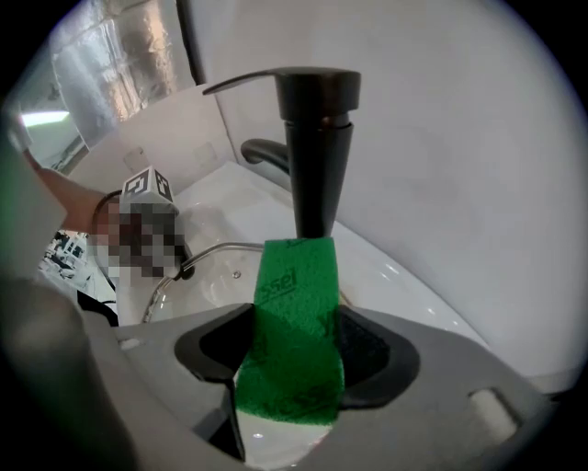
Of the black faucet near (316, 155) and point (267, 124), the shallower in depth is the black faucet near (316, 155).
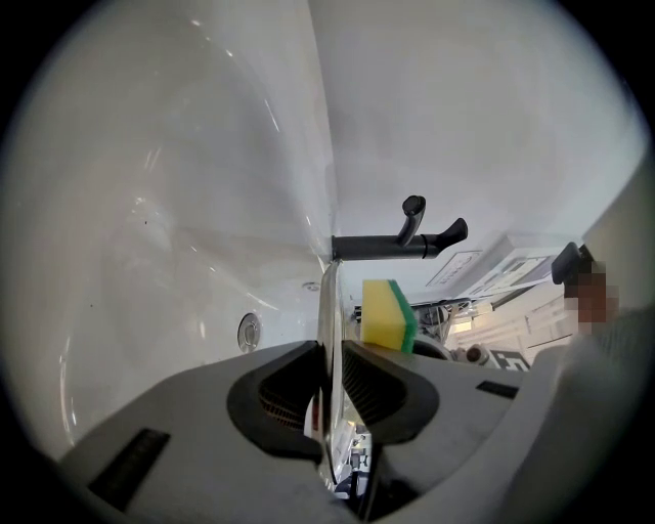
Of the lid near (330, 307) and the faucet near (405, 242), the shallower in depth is the lid.
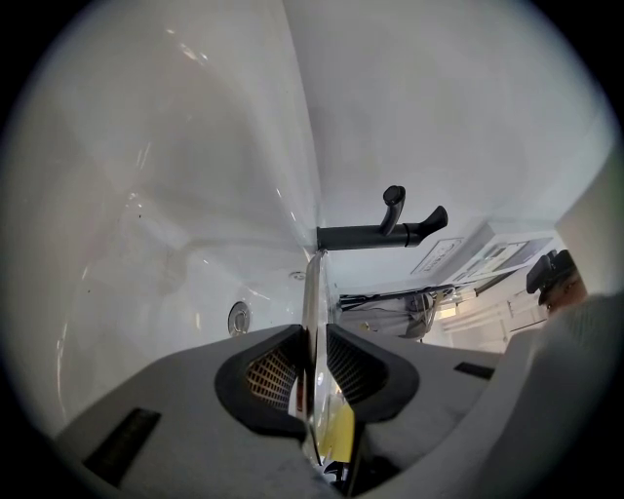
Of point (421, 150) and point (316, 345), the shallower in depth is point (316, 345).
